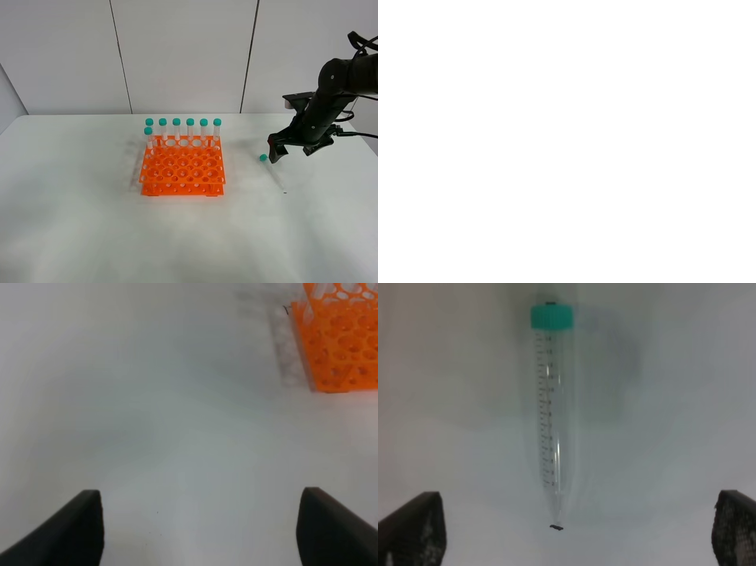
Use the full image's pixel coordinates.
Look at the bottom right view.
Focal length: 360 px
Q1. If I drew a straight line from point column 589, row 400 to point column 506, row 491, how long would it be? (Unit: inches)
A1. 2.7 inches

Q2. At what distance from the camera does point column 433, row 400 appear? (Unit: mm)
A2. 189 millimetres.

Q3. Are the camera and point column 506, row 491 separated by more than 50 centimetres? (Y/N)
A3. N

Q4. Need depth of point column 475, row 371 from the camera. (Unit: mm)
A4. I'd estimate 186 millimetres.

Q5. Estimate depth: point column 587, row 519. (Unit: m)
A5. Depth: 0.201 metres.

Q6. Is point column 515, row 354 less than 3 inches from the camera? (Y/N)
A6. N

